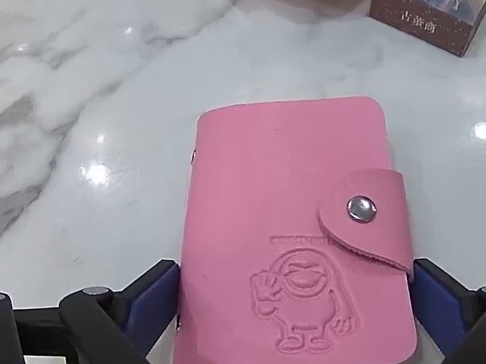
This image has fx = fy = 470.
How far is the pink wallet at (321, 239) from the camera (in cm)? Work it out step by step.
Actual size: about 7.3 cm
Endpoints: (181, 246), (411, 236)
Size in the image = sqrt((411 - 181)^2 + (246 - 236)^2) = 230 px
Distance from the camera = focal length * actual size / size in the image = 470 * 7.3 / 230 = 14.9 cm
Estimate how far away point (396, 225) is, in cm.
14.5
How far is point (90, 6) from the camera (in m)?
0.25
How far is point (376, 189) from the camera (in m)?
0.15
